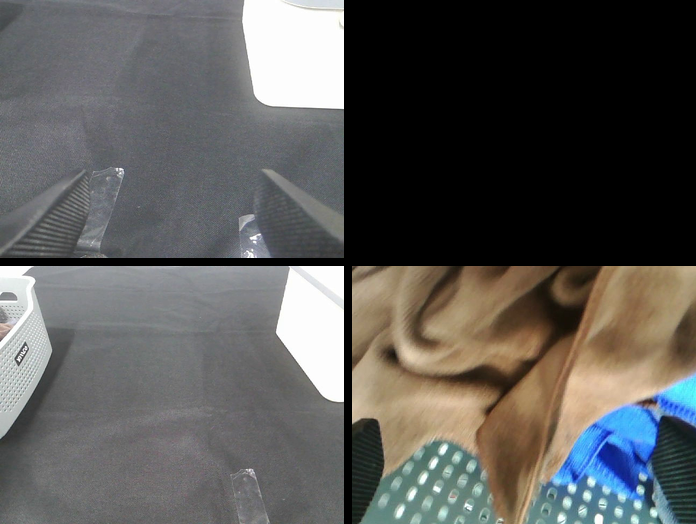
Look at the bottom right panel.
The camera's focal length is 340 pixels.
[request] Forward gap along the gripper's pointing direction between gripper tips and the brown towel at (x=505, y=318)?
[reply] Approximately 2.5 centimetres.
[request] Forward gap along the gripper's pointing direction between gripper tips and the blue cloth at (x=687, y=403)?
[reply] Approximately 4.4 centimetres.
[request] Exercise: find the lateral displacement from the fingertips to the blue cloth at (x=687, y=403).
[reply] 8.2 centimetres right to line up with the blue cloth at (x=687, y=403).
